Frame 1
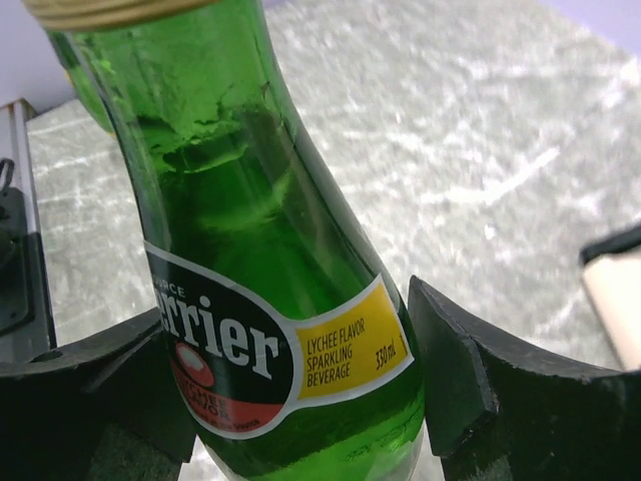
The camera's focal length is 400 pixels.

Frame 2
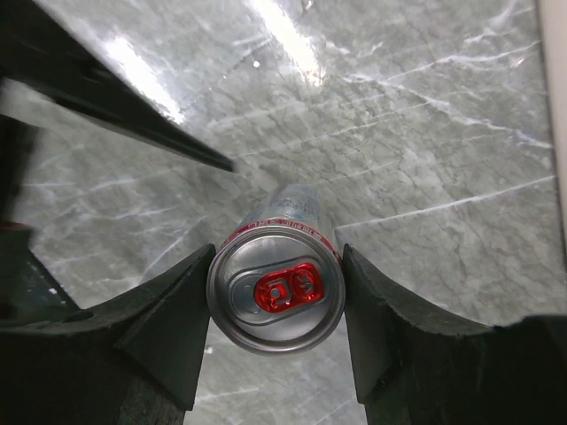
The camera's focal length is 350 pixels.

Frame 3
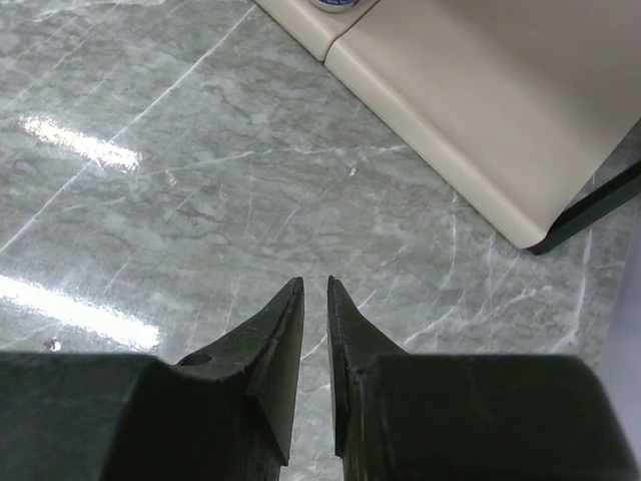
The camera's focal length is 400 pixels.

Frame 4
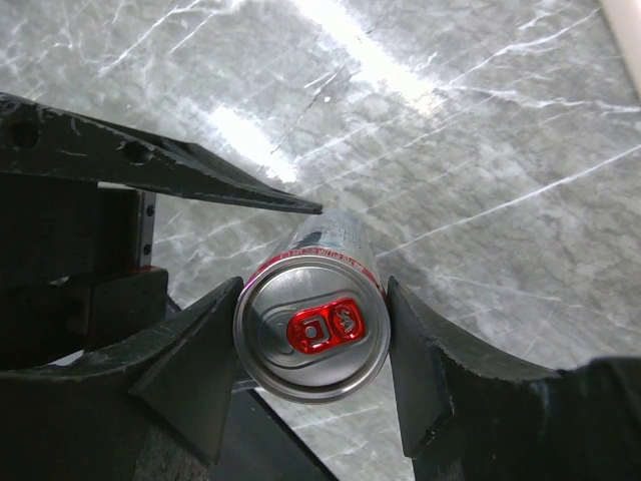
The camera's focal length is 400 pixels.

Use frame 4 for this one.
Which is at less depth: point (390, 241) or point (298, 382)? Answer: Closer: point (298, 382)
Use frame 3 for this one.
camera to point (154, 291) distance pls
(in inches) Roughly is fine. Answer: Roughly 12in.
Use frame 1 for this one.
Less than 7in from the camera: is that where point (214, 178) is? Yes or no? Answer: Yes.
